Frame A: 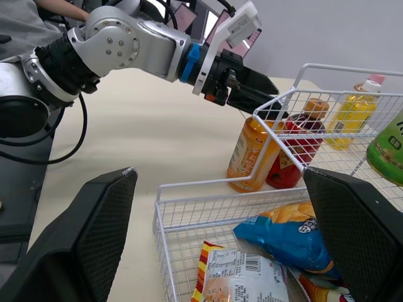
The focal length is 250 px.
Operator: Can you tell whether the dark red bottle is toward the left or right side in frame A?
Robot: right
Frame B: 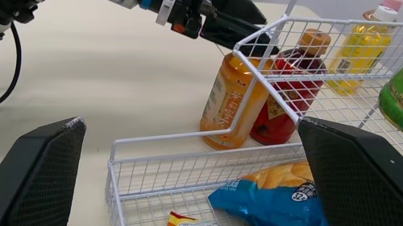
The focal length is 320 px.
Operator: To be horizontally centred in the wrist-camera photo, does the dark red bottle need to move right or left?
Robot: left
